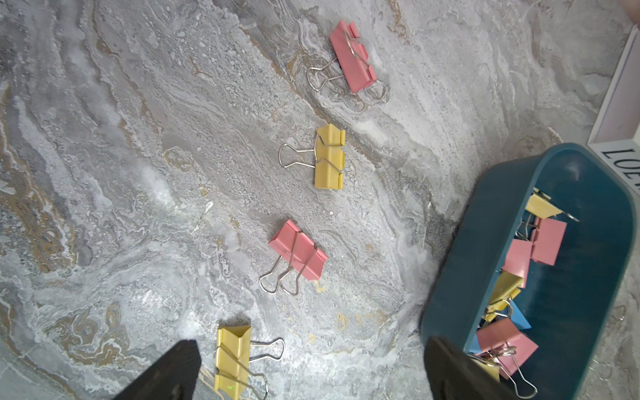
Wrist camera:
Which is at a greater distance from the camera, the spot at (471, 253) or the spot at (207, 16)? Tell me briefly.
Probably the spot at (471, 253).

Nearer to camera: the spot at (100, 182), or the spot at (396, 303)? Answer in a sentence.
That would be the spot at (100, 182).

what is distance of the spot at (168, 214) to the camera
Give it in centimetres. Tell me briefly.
18.7 cm, roughly.

